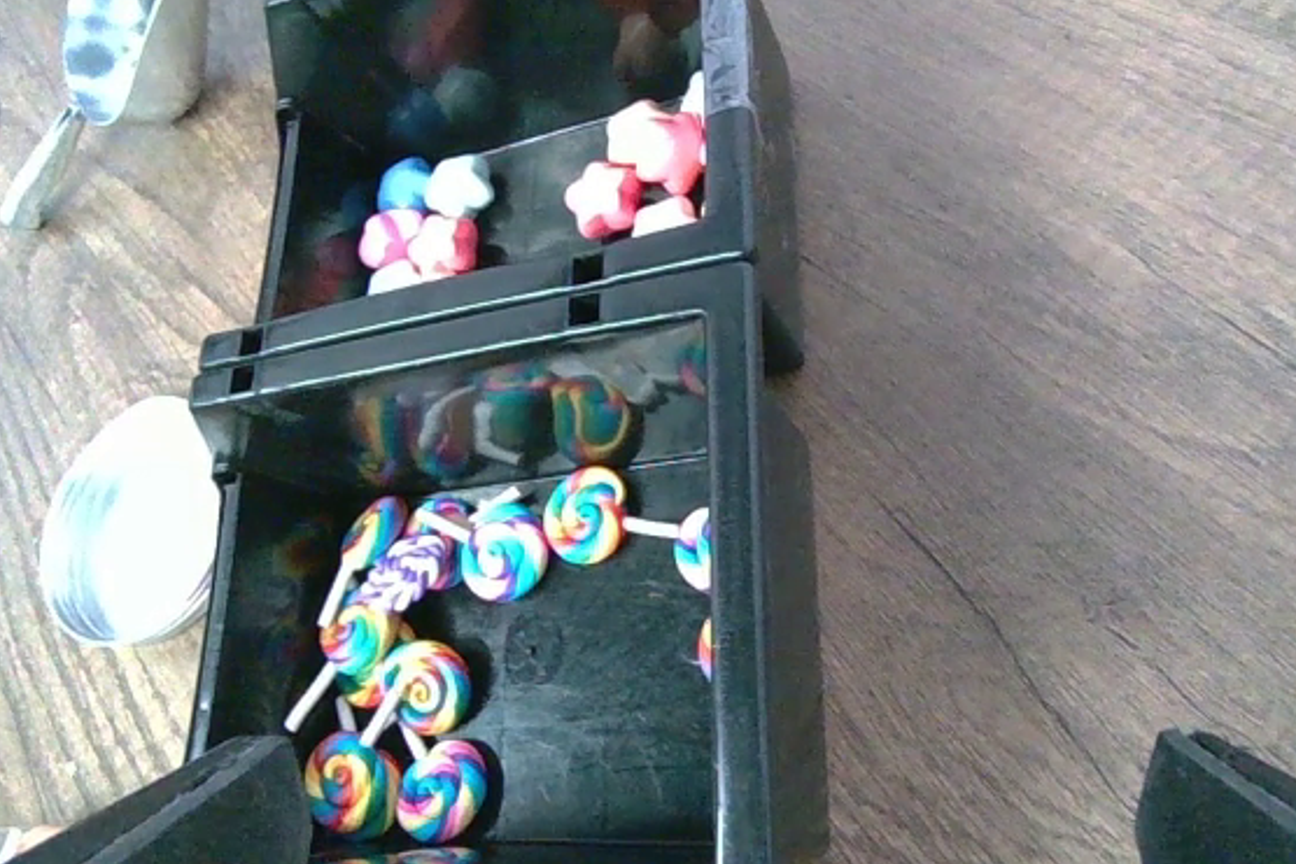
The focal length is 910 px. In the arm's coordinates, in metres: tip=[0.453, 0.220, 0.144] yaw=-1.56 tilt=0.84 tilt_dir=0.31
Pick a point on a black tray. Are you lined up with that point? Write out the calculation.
Black tray: pixel (660, 797)
Spot straight below the gripper: (893, 795)
Gap right in the image ~ -0.057 m
Gap up in the image ~ -0.001 m
Image right, in the arm's axes = (cos(yaw), sin(yaw)) = (cos(-1.56), sin(-1.56)) = (0.011, -1.000)
Image up, in the arm's axes = (-sin(yaw), cos(yaw)) = (1.000, 0.011)
Move = gap right * image right + gap up * image up = -0.057 * (0.011, -1.000) + (-0.001) * (1.000, 0.011) = (-0.002, 0.057) m
New position = tip + move = (0.453, 0.220) + (-0.002, 0.057) = (0.451, 0.277) m
Distance to move = sqrt((-0.002)**2 + 0.057**2) = 0.057 m
Lined up (within 0.02 m)? 0.057 >= 0.02, so no
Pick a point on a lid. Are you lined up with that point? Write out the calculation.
Lid: pixel (134, 513)
Spot straight below the gripper: (893, 795)
Gap right in the image ~ -0.264 m
Gap up in the image ~ 0.093 m
Image right, in the arm's axes = (cos(yaw), sin(yaw)) = (cos(-1.56), sin(-1.56)) = (0.011, -1.000)
Image up, in the arm's axes = (-sin(yaw), cos(yaw)) = (1.000, 0.011)
Move = gap right * image right + gap up * image up = -0.264 * (0.011, -1.000) + 0.093 * (1.000, 0.011) = (0.090, 0.265) m
New position = tip + move = (0.453, 0.220) + (0.090, 0.265) = (0.543, 0.485) m
Distance to move = sqrt(0.090**2 + 0.265**2) = 0.280 m
Lined up (within 0.02 m)? 0.280 >= 0.02, so no
